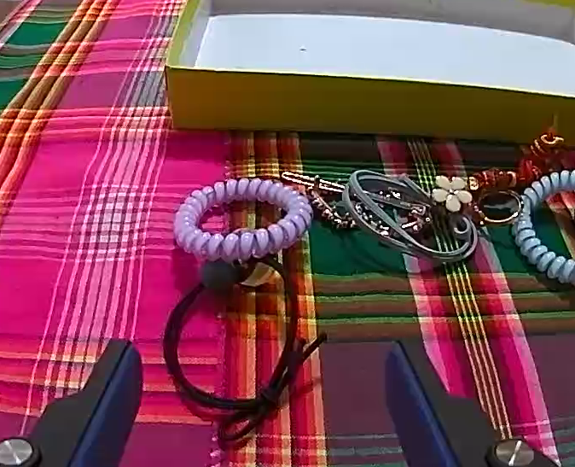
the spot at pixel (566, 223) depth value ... 21.3 centimetres
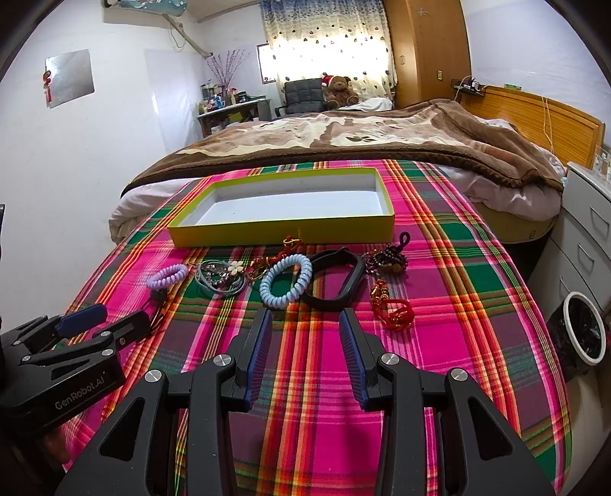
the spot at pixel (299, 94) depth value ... 210.9 centimetres
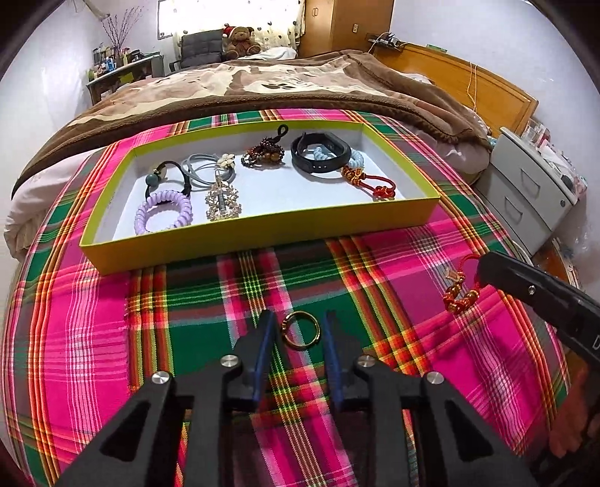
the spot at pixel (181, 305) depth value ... 12.6 centimetres
